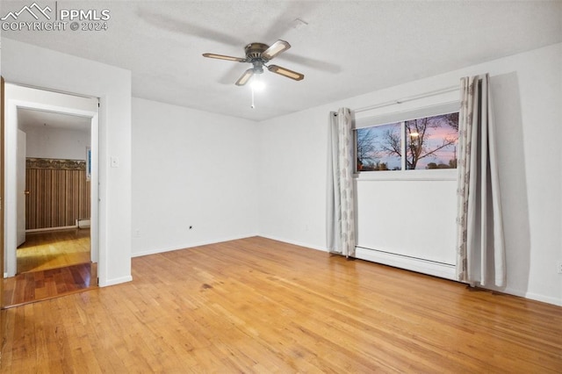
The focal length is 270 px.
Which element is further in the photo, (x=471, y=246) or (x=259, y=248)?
(x=259, y=248)

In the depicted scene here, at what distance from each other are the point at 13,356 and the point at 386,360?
257cm

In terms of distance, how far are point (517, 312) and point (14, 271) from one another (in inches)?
224

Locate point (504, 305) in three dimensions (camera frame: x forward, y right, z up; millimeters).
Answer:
(2631, 2203, -1164)

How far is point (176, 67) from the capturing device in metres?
3.14

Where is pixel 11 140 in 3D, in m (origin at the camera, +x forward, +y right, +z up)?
(3.51, -3.54, 0.62)

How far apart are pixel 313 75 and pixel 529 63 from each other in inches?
89.3

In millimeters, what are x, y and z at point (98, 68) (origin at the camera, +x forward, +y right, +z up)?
(3047, -2080, 1348)

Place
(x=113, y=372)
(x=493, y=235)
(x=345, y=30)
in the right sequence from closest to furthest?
(x=113, y=372) < (x=345, y=30) < (x=493, y=235)

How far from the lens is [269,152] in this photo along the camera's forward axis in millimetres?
5922

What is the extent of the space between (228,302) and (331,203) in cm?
240

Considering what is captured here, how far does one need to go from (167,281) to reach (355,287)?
7.44ft

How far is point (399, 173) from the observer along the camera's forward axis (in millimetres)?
3928

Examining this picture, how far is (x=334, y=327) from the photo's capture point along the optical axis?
2.24 m

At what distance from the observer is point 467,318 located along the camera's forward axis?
93.4 inches

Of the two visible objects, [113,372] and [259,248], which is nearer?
[113,372]

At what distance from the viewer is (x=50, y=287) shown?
3.06 metres

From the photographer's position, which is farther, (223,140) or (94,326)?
(223,140)

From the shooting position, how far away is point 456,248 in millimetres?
3193

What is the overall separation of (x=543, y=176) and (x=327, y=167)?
8.69ft

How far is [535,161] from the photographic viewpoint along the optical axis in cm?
276

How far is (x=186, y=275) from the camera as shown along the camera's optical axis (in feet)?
11.5

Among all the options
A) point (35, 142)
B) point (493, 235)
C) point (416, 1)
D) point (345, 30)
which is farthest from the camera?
point (35, 142)
